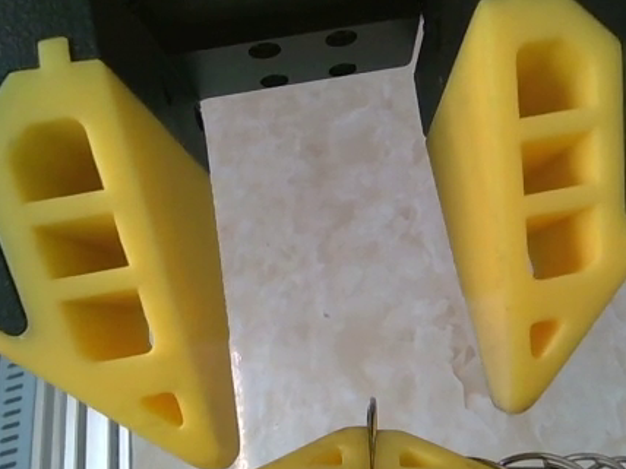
From where this photo was taken, how far away is the surface at [474, 370]?
A: 0.417 m
B: 0.230 m
Answer: A
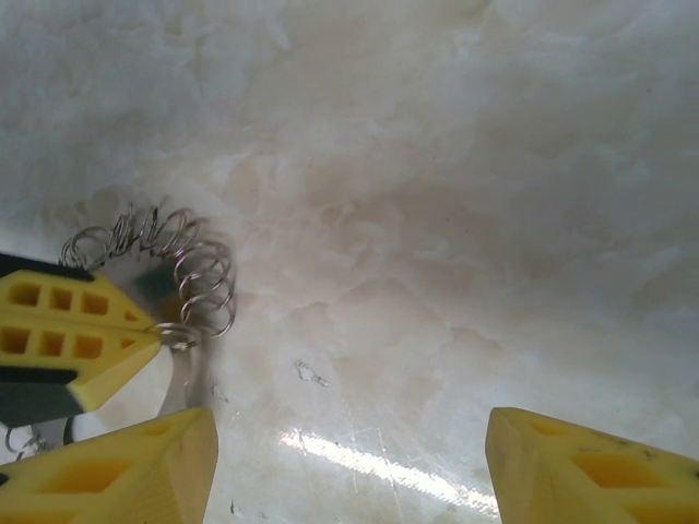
From where this photo was taken, how far away is the surface at [476, 289]?
A: 0.071 m
B: 0.326 m
C: 0.698 m
D: 0.152 m
Answer: D
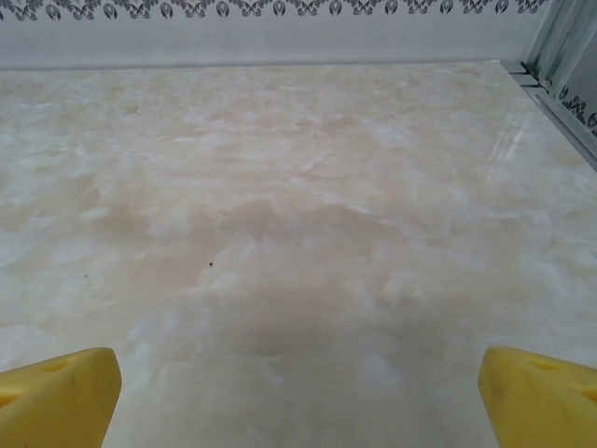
From where this photo was taken, how far away is the surface at [560, 232]?
A: 0.122 m
B: 0.232 m
Answer: B
